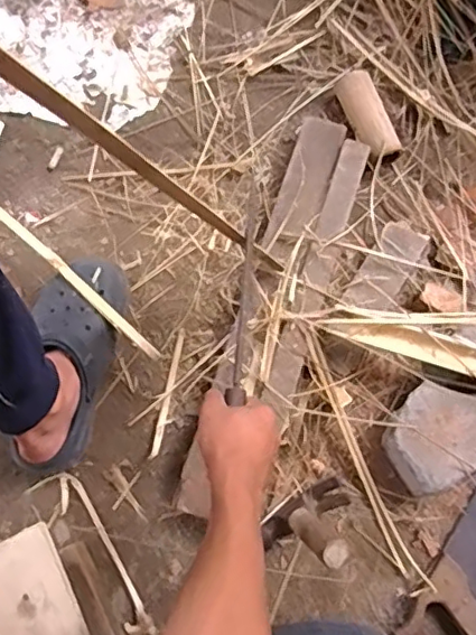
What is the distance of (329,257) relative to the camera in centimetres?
83.0

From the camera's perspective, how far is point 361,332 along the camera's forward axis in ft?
2.56

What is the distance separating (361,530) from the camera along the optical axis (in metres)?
0.79

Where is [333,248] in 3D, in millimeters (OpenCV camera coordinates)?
(124, -92, 829)

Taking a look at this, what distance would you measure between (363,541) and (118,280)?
17.95 inches

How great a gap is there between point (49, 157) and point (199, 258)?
279 millimetres

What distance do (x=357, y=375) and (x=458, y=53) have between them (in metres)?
0.51

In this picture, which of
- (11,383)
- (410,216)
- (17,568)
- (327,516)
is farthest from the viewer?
(410,216)

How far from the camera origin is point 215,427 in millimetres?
590

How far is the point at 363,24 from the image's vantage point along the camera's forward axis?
3.183ft

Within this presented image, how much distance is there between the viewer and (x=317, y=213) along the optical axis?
2.776 feet

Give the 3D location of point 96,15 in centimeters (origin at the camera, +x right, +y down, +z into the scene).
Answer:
(-22.3, -47.7, 97.2)

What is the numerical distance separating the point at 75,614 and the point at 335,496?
0.36 m

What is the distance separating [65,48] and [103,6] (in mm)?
96

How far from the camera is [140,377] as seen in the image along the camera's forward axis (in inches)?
33.18

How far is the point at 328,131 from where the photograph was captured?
900 millimetres

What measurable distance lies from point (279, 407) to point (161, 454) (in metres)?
0.17

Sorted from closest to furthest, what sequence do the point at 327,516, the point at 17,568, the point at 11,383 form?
the point at 17,568, the point at 11,383, the point at 327,516

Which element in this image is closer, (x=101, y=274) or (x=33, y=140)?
(x=101, y=274)

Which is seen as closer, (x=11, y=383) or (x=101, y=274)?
(x=11, y=383)

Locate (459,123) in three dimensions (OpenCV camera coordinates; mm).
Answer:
(311, -272, 883)

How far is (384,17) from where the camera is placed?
38.51 inches

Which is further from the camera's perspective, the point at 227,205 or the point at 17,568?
the point at 227,205
